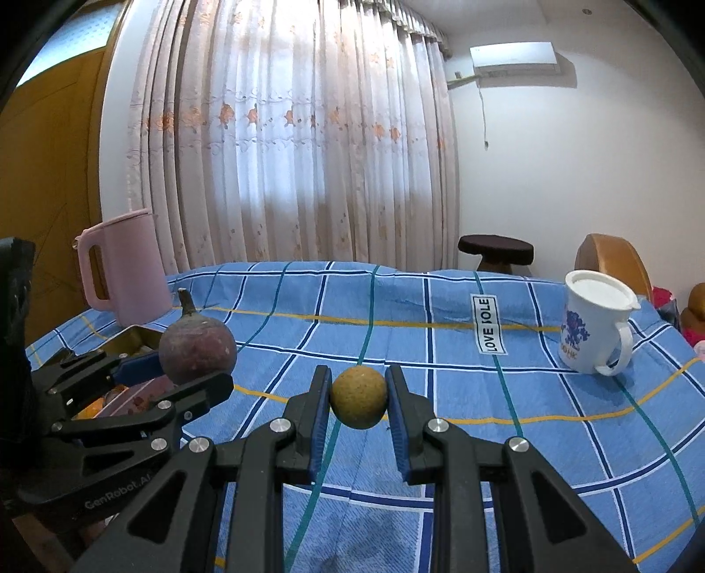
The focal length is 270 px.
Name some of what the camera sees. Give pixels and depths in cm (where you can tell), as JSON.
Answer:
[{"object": "white mug", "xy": [592, 326]}, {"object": "pink jug", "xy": [128, 269], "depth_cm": 36.8}, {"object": "small tan round fruit", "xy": [359, 396], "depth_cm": 10.0}, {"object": "sewn tag", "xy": [489, 325], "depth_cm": 31.8}]

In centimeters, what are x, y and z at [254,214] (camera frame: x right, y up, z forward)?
(-46.9, 41.2, 115.2)

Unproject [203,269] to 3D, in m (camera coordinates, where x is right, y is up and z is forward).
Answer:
(-0.323, 0.073, 0.509)

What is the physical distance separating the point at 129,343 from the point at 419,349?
0.400 metres

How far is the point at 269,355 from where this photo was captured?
308 millimetres

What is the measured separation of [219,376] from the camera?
131 millimetres

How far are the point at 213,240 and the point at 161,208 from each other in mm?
290

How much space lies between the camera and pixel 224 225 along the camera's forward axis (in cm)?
104.9

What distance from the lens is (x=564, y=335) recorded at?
24.6cm

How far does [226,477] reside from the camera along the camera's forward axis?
0.061m

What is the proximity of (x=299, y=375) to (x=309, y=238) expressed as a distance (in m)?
1.198

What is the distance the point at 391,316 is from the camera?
36.1 cm

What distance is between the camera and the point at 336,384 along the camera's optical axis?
0.105 m

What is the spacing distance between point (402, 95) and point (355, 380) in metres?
2.149

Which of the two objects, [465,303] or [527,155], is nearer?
[465,303]

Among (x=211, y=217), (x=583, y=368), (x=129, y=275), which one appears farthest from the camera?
(x=211, y=217)

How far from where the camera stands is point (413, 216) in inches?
76.85

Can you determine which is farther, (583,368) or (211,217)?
(211,217)
